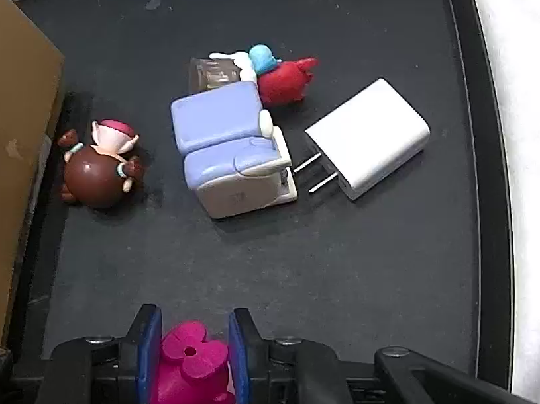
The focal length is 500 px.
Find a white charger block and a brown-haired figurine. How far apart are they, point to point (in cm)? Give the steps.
White charger block: pixel (371, 134), depth ≈ 21.3 cm
Brown-haired figurine: pixel (99, 176), depth ≈ 23.7 cm
Gap in the image plane ≈ 12.8 cm
Depth gap = 23.7 − 21.3 = 2.4 cm
Straight-line distance = √(gap in the image plane² + depth gap²) = √(12.8² + 2.4²) = 13.0 cm
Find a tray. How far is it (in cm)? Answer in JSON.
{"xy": [411, 263], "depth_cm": 20.6}
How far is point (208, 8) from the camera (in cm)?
29.5
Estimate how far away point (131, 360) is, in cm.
10.0
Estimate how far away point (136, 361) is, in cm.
10.1
